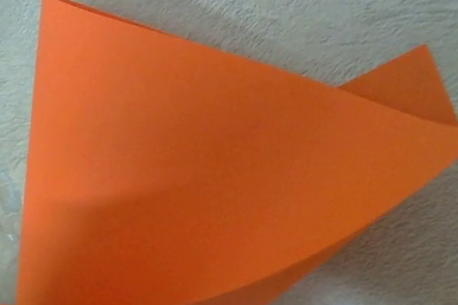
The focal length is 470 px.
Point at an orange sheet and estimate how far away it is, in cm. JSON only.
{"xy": [201, 175], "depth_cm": 9.2}
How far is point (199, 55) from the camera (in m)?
0.087
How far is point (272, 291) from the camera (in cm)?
9.3
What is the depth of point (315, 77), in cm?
8.0
